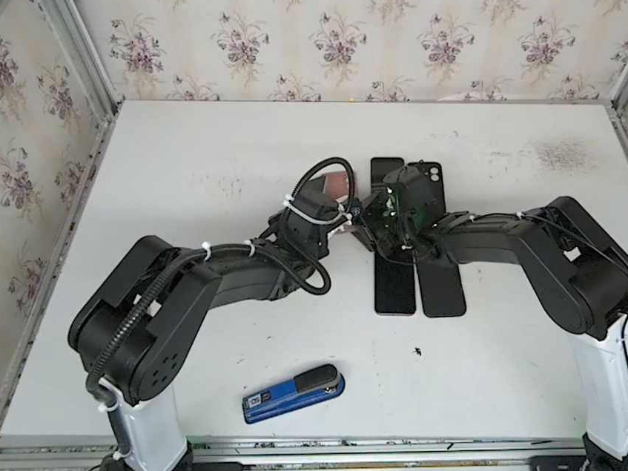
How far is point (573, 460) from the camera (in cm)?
76.6
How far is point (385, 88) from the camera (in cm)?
126.2
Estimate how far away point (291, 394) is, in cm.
79.7
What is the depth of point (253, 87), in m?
1.243
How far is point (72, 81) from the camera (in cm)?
114.0
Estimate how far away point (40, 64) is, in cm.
102.1
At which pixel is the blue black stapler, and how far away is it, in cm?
(324, 380), 79.3 cm
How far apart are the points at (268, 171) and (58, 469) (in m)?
0.586
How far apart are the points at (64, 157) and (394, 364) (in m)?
0.767
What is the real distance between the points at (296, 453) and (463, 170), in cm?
60.3
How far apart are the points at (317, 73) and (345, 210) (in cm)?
45.6
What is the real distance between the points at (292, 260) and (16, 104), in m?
0.604
